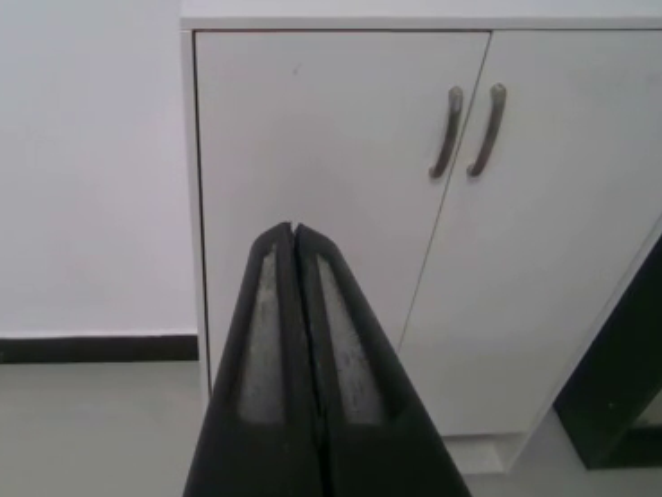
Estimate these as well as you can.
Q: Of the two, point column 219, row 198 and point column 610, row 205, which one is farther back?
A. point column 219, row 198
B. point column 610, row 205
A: B. point column 610, row 205
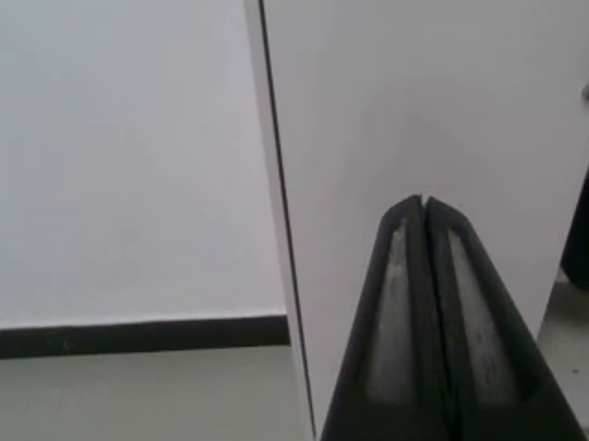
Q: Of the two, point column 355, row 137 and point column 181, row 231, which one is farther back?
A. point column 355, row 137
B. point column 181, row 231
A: B. point column 181, row 231
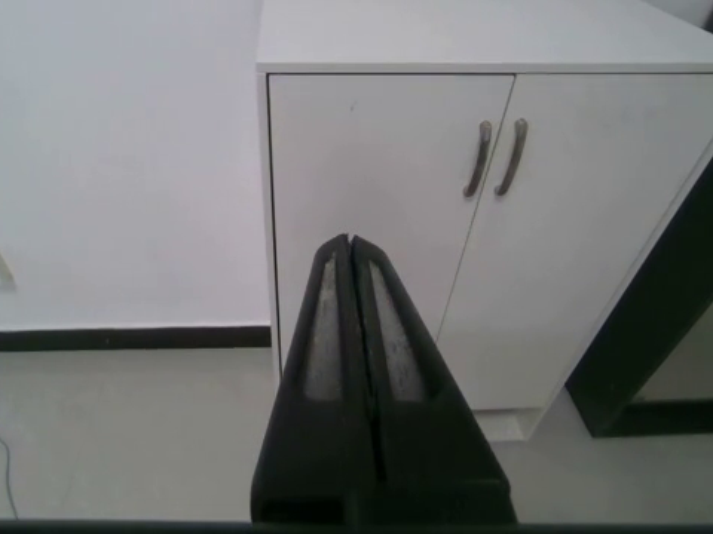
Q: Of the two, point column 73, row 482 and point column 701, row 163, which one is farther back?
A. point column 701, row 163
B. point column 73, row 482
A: B. point column 73, row 482
